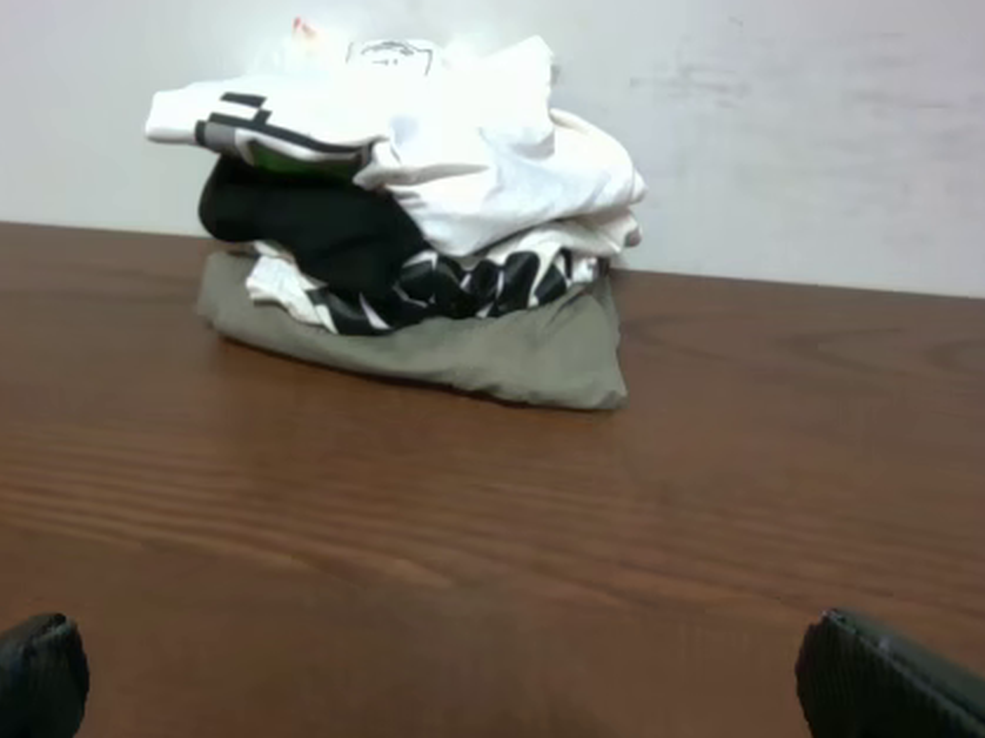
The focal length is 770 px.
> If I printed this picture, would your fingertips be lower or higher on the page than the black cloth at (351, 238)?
lower
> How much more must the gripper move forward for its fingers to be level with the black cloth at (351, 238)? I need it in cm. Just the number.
34.4
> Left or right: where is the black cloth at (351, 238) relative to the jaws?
left
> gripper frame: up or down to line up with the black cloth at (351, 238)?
down
